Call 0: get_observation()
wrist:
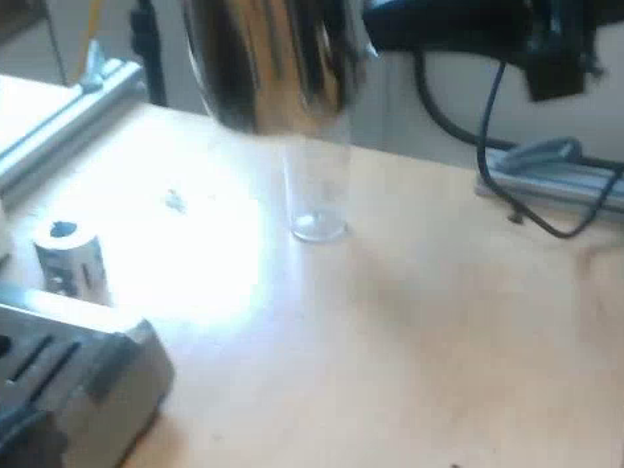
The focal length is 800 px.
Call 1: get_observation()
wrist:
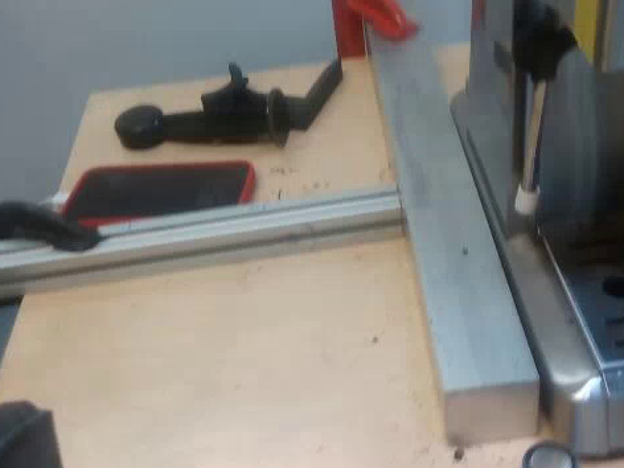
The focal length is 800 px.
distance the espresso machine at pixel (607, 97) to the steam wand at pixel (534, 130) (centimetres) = 4.3
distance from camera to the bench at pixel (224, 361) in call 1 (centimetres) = 51.9
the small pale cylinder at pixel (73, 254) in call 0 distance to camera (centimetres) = 52.2
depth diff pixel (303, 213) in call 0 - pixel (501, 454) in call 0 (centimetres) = 14.0
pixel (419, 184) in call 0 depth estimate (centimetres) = 64.4
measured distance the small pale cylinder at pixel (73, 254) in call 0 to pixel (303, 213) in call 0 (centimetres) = 15.6
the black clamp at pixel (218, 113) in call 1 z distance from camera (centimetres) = 71.9
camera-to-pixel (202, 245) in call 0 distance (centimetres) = 58.3
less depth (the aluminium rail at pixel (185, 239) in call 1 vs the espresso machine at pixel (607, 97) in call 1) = espresso machine
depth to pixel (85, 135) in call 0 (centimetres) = 69.2
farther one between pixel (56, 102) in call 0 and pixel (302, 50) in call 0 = pixel (56, 102) in call 0
